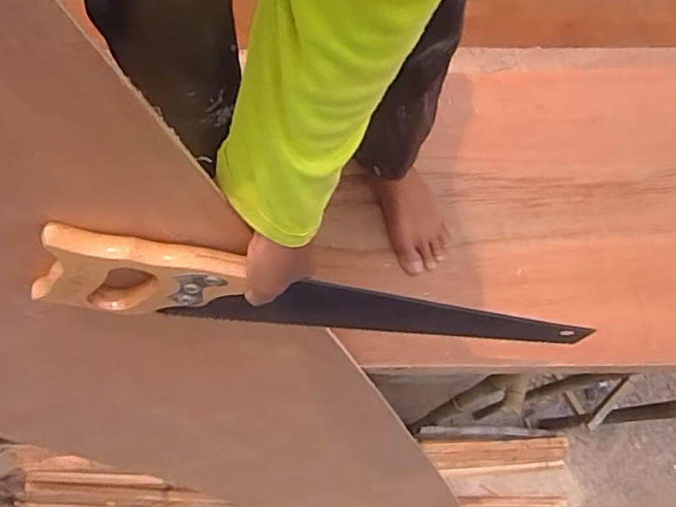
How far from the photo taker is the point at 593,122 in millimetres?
1000

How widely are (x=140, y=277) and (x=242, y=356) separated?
0.823ft

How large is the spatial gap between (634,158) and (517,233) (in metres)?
0.26

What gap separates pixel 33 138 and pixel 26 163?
0.105 feet

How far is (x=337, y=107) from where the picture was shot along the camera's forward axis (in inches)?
13.34

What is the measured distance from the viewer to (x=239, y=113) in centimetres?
40.0

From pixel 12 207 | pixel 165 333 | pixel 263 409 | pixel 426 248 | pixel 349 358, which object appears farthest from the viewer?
pixel 263 409

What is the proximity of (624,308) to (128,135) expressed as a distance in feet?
2.49

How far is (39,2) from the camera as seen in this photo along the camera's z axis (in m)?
0.29

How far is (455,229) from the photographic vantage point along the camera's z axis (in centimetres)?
91.2

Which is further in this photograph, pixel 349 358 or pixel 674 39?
pixel 674 39

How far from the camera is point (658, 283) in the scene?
886 mm

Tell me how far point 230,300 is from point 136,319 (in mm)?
150

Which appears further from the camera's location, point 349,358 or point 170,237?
point 349,358

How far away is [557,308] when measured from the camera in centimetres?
85.6

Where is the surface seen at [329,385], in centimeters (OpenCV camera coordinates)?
(-1.3, 19.9, 88.9)

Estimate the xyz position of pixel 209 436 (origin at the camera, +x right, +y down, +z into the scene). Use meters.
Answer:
(-0.245, 0.351, 1.133)

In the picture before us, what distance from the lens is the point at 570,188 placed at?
0.94 meters

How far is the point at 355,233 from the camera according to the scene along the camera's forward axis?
903 mm

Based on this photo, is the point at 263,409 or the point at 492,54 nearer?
the point at 263,409

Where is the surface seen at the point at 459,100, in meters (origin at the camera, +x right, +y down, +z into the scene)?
(0.211, -0.266, 1.026)

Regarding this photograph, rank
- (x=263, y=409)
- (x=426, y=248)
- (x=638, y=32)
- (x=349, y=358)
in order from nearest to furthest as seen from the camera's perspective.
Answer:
1. (x=349, y=358)
2. (x=426, y=248)
3. (x=263, y=409)
4. (x=638, y=32)

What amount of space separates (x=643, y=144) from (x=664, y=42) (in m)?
0.32
